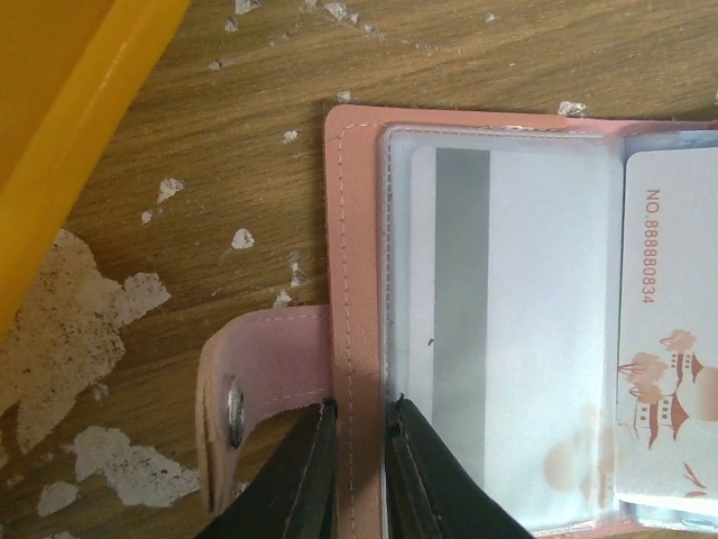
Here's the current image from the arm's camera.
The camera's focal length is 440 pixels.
Can you see if the white credit card at pixel [505, 326] is left of the fingertips?
nope
In the gripper frame, what is the left/right and up/down move toward the card holder at pixel [357, 281] in centimeters? Reply in plain English.
I'd say 0.1 cm left and 2.9 cm up.
Up or down from the gripper's aim in the wrist cam: how far to the white credit card at pixel [505, 326] in centimeters? Reply in plain English.
1.8 cm up in the tool frame.
Along the gripper's forward direction, how far do the fingertips have left to the white credit card at pixel [505, 326] in centimeters? Reply in plain English.
1.5 cm more.
If the hand keeps moving straight where it points, how far until the fingertips are level with the card holder at pixel [357, 281] in centimeters? Reply in plain English.
Roughly 1.5 cm ahead of the tips.
